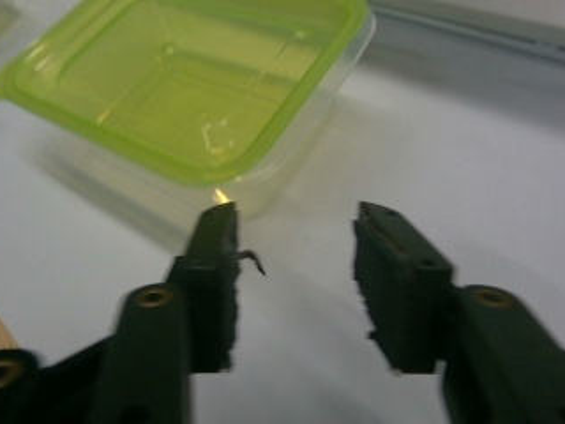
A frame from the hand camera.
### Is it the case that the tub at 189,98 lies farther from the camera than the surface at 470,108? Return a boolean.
True

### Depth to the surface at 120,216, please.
7.3 inches.

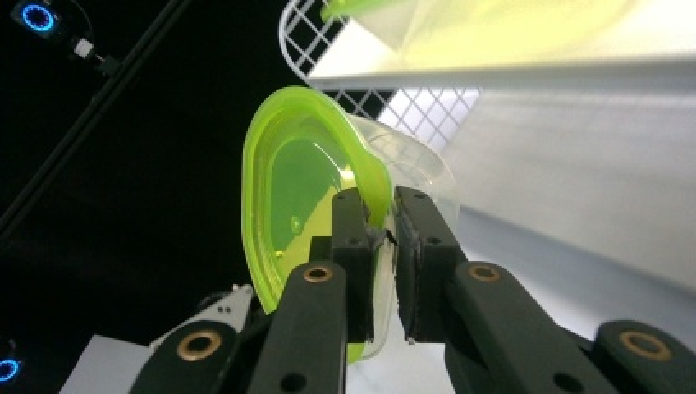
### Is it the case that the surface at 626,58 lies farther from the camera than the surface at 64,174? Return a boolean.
False

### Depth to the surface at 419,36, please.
7.9 inches.

